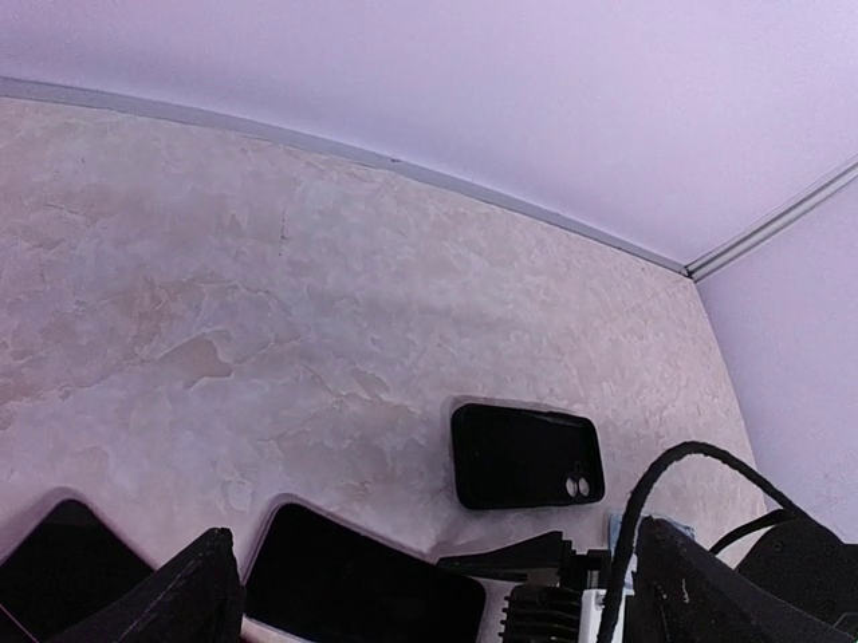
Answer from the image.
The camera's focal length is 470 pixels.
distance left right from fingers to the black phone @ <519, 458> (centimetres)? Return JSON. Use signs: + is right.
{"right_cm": 7}
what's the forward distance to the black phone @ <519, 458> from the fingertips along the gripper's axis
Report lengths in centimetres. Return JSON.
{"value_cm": 20}
